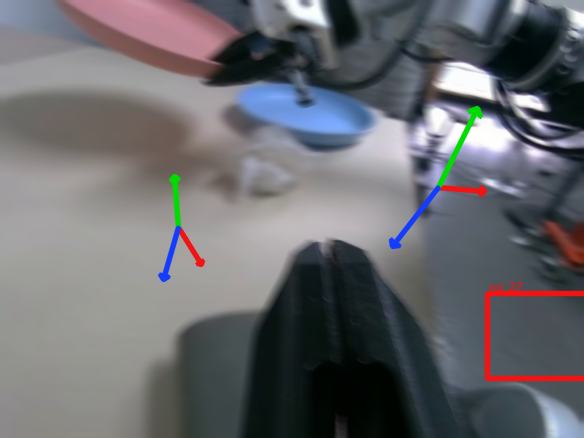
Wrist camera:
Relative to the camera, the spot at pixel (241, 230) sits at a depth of 0.287 m.
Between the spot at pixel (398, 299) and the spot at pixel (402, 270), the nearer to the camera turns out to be the spot at pixel (398, 299).
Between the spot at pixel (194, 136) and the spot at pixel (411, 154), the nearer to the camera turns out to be the spot at pixel (194, 136).
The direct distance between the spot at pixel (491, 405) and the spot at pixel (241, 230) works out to 0.274 m.
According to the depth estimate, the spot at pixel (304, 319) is 0.063 m from the camera.
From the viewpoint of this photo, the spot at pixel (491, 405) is 0.321 m away.
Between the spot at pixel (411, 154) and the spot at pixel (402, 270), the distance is 0.246 m.
